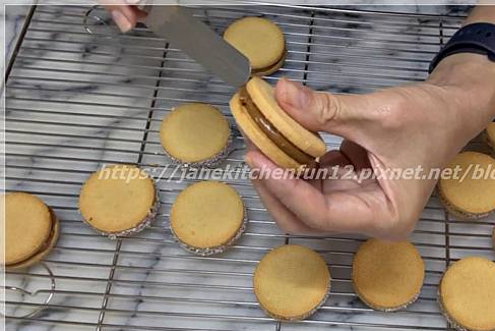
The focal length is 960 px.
Measured point to point, the sandwich cookie at (273, 126) and the round cookie at (118, 201) are 16.5 cm apart.
When the spot at (0, 156) and the sandwich cookie at (273, 126) are compared by camera distance, the farther is the spot at (0, 156).
Measured from the camera, the round cookie at (118, 201) is 59.9 cm away.
From where the picture was taken, the spot at (162, 103) is about 65.2 cm away.
Measured from the camera, the spot at (123, 222) is 59.1 cm away.
The depth at the spot at (151, 291) is 59.0 cm.
Taking depth into account, the spot at (162, 103) and the spot at (123, 222) are 10.0 cm apart.
